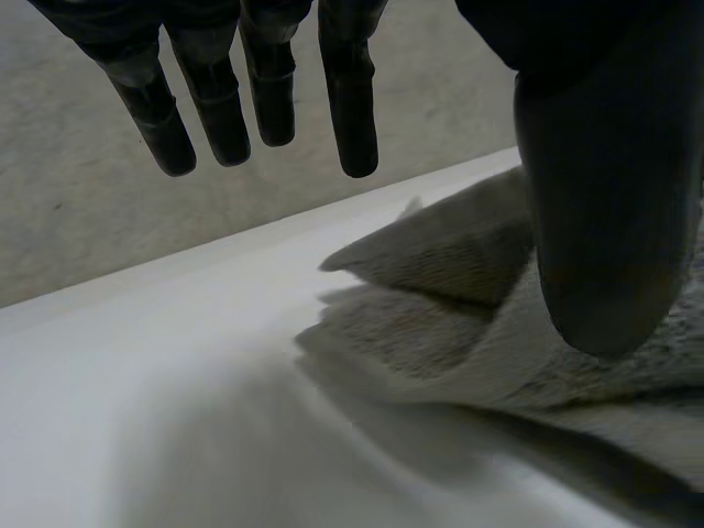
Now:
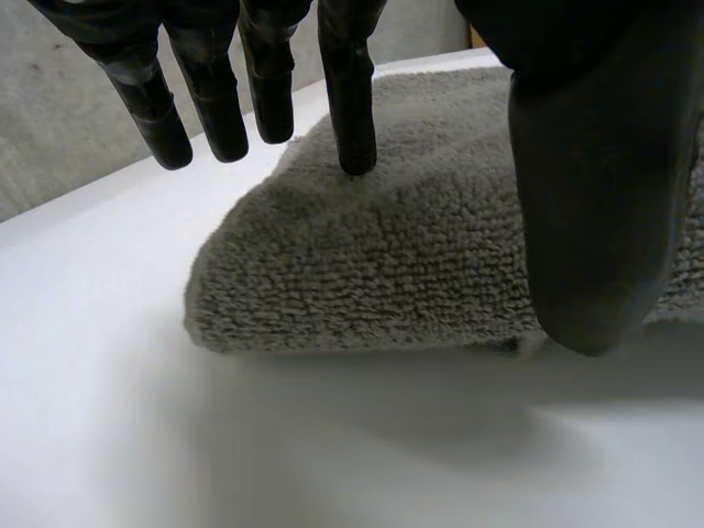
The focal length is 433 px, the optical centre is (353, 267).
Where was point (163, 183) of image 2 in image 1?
[360, 223]
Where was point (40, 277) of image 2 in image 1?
[263, 285]
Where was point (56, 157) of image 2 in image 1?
[268, 192]
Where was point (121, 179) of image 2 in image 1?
[317, 217]
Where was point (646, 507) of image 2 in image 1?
out of view
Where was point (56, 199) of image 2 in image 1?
[260, 226]
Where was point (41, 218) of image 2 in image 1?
[251, 239]
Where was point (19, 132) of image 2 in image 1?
[248, 168]
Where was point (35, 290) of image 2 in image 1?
[262, 295]
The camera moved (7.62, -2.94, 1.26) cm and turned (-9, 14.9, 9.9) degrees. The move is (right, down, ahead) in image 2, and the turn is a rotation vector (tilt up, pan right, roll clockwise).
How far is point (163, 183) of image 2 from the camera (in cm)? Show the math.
In image 1: (360, 223)
Lens distortion: small
Corrected for the turn = (360, 223) rotated by (9, -14.9, -9.9) degrees = (230, 159)
Shift in x = 230 − 163 = 67 px
Pixels from centre = 230 − 353 = -123 px
Depth = (focal length × move right − pixels from centre × move ahead) / shift = (433 × 7.62 − (-123) × 1.26) / 67 = (3299.46 − (-154.98)) / 67 = 3454.44 / 67 = 51.6 cm
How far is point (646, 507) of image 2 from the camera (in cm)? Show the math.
In image 1: out of view, so can't triangulate
Estimated depth ≈ 12.2 cm
